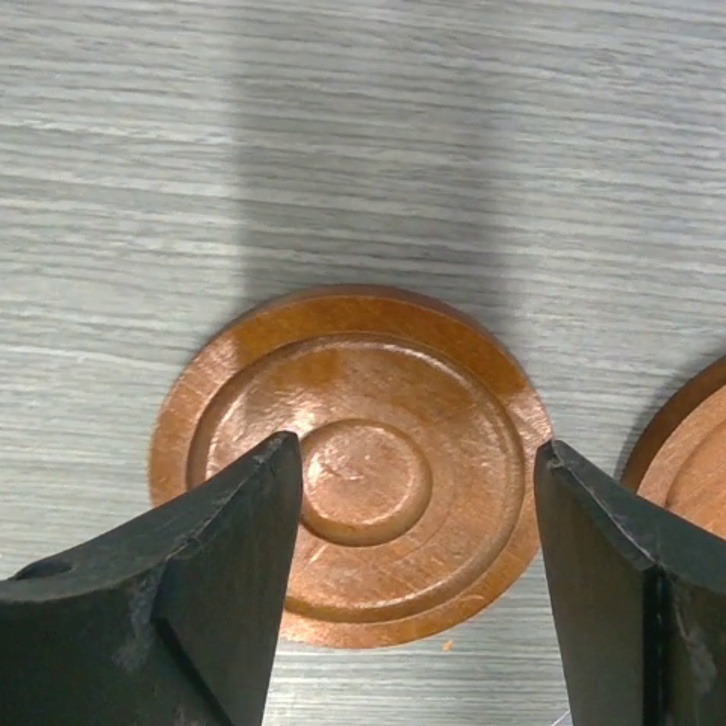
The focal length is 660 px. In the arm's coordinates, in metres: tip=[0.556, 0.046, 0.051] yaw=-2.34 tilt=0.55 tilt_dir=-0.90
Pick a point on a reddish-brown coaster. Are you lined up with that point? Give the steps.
Reddish-brown coaster: at (359, 366)
Going straight down, the gripper lands at: (410, 412)
Gap right in the image: about -0.013 m
Gap up in the image: about 0.013 m
Image right, in the arm's axes = (cos(yaw), sin(yaw)) = (cos(-2.34), sin(-2.34)) = (-0.696, -0.718)
Image up, in the arm's axes = (-sin(yaw), cos(yaw)) = (0.718, -0.696)
Move = gap right * image right + gap up * image up = -0.013 * (-0.696, -0.718) + 0.013 * (0.718, -0.696) = (0.018, 0.000) m
Goal = tip + move = (0.556, 0.046) + (0.018, 0.000) = (0.574, 0.046) m
Length of the move = sqrt(0.018^2 + 0.000^2) = 0.018 m
Lined up (within 0.02 m)? 0.018 < 0.02, so yes
